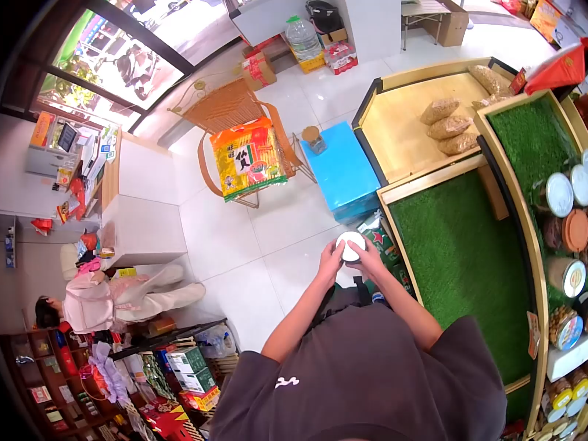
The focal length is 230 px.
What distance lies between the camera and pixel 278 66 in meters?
1.921

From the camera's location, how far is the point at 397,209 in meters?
0.850

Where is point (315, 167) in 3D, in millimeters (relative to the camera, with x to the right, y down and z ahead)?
(93, -232, 979)

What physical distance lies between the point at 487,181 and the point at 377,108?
0.644 m

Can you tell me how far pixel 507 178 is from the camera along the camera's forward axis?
36.7 cm

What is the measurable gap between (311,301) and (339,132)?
2.444ft

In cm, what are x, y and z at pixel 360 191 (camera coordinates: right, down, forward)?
(27.7, -12.3, 92.3)

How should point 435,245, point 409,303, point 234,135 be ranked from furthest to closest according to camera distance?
point 234,135, point 435,245, point 409,303

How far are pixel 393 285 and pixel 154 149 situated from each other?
2960 mm

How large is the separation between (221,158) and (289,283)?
1041mm

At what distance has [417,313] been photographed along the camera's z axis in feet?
1.378

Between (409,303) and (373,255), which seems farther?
(373,255)

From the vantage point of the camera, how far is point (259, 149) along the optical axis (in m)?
1.222

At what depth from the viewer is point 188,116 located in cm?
107.4

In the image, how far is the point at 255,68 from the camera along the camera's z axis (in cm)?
173.4

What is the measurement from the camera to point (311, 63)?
1.710 m

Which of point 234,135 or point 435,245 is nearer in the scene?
point 435,245

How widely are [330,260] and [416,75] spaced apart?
103.7cm

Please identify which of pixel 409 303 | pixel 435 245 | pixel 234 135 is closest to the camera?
pixel 409 303

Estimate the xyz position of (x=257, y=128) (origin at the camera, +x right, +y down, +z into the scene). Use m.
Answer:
(-0.223, -0.536, 1.236)

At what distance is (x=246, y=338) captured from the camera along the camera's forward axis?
1739 millimetres

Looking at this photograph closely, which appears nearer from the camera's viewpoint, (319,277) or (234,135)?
(319,277)

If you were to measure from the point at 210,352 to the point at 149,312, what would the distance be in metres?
0.669
